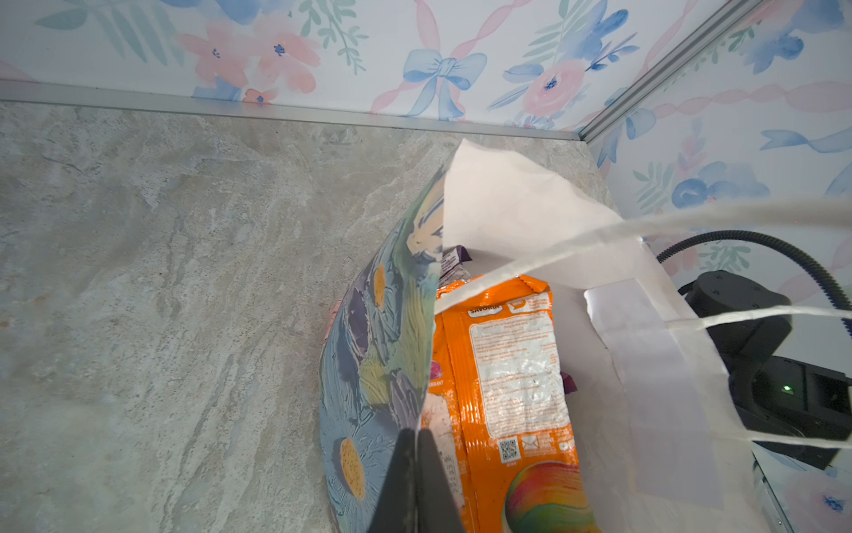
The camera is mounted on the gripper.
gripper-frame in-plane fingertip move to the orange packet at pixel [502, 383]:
5.0 centimeters right / 4.2 centimeters down
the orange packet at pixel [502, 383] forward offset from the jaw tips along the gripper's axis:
6.4 centimeters
